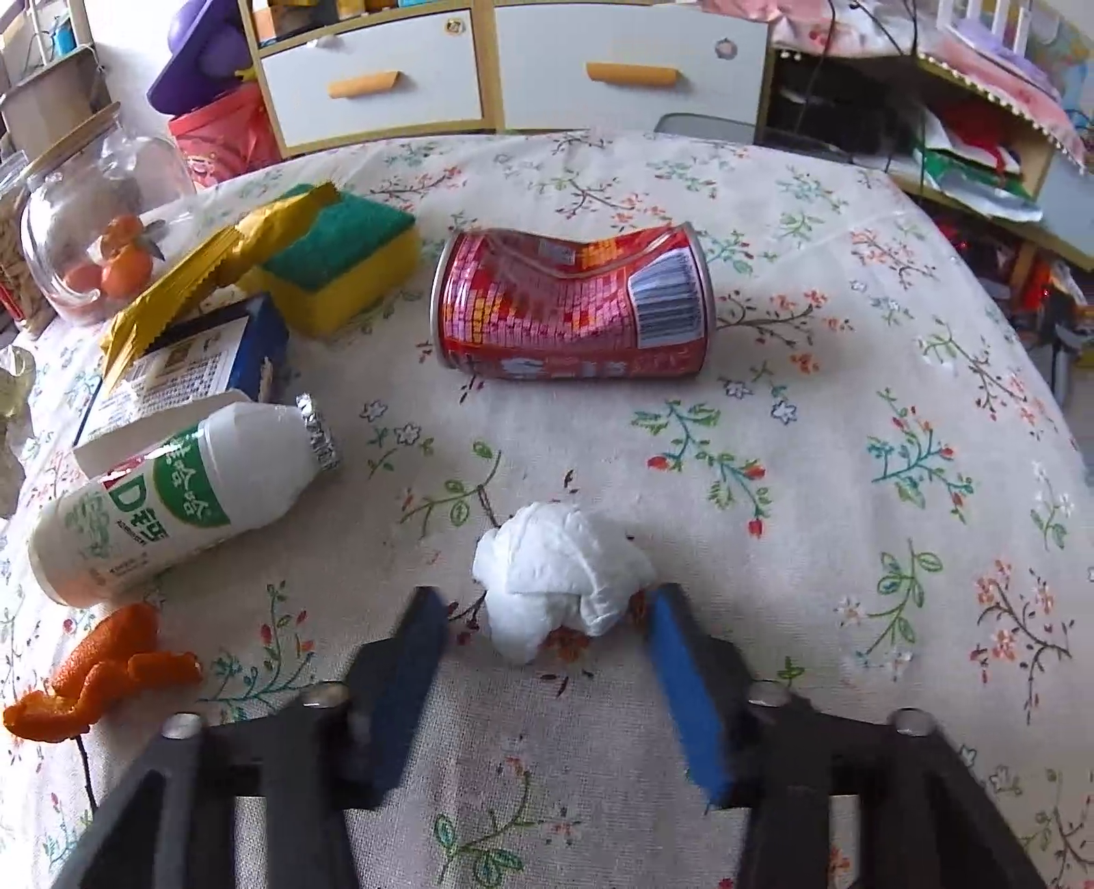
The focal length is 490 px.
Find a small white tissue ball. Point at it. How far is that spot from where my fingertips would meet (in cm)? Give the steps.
Where the fingertips would meet: pixel (549, 592), depth ~ 12.9 cm
Small white tissue ball: pixel (561, 582), depth ~ 9.9 cm
Forward = object depth - fingertip depth = 9.9 - 12.9 = -3.0 cm
Right of the fingertips ~ 0.2 cm
Down from the fingertips ~ -1.1 cm
Total distance = sqrt(forward**2 + right**2 + down**2) = sqrt((-3.0)**2 + 0.2**2 + (-1.1)**2) = 3.2 cm
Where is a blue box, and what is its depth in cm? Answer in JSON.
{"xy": [199, 356], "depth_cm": 13.6}
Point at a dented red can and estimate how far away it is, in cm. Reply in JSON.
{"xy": [575, 308], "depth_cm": 12.8}
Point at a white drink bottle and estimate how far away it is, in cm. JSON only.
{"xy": [171, 493], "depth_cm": 10.1}
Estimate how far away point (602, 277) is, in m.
0.133
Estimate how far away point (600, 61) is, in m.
0.502
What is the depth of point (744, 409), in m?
0.145
